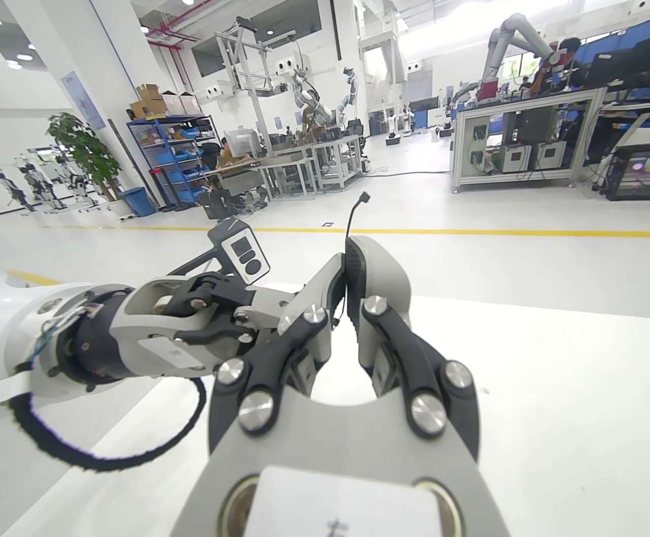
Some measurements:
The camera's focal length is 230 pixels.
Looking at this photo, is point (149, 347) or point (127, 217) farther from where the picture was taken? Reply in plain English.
Point (127, 217) is the farther one.
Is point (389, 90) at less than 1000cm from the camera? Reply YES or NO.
YES.
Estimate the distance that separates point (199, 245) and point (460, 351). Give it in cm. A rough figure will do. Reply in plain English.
Roughly 320cm.
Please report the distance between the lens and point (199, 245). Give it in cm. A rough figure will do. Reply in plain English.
284cm from the camera.
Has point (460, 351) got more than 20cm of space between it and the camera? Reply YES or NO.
YES.
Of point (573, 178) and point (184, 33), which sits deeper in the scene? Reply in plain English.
Point (184, 33) is the more distant one.
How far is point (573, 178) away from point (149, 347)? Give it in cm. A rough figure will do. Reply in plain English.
~351cm
